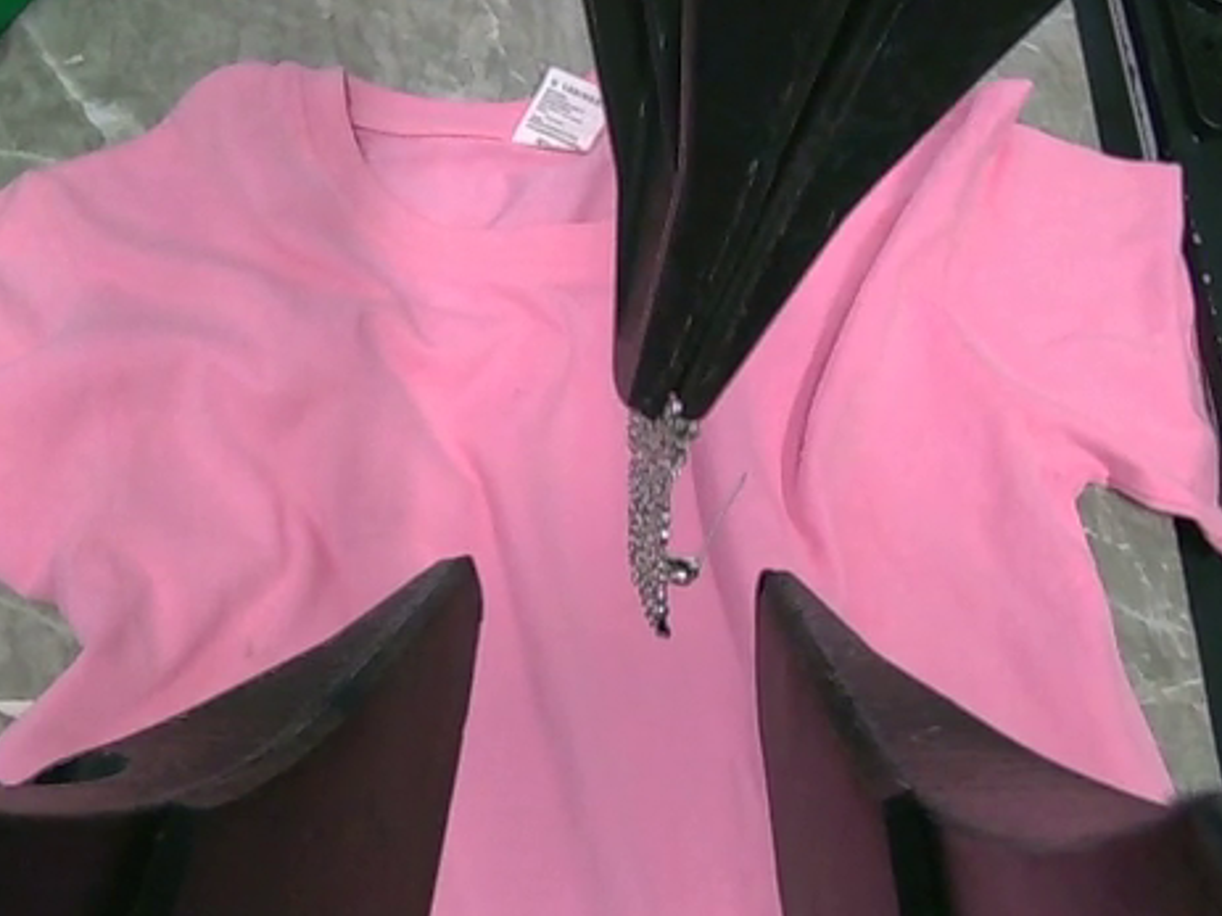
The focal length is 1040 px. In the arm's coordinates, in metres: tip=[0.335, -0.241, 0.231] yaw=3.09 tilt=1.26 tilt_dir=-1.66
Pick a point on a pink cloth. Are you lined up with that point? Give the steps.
Pink cloth: at (257, 357)
Spot straight below the gripper: (615, 591)
Offset right in the image ~ -0.119 m
Offset up in the image ~ 0.134 m
Image right, in the arm's axes = (cos(yaw), sin(yaw)) = (cos(3.09), sin(3.09)) = (-0.999, 0.052)
Image up, in the arm's axes = (-sin(yaw), cos(yaw)) = (-0.052, -0.999)
Move = offset right * image right + offset up * image up = -0.119 * (-0.999, 0.052) + 0.134 * (-0.052, -0.999) = (0.112, -0.140) m
New position = tip + move = (0.335, -0.241) + (0.112, -0.140) = (0.447, -0.381) m
Distance to move = sqrt(0.112**2 + (-0.140)**2) = 0.179 m
Lined up (within 0.02 m)? 0.179 >= 0.02, so no
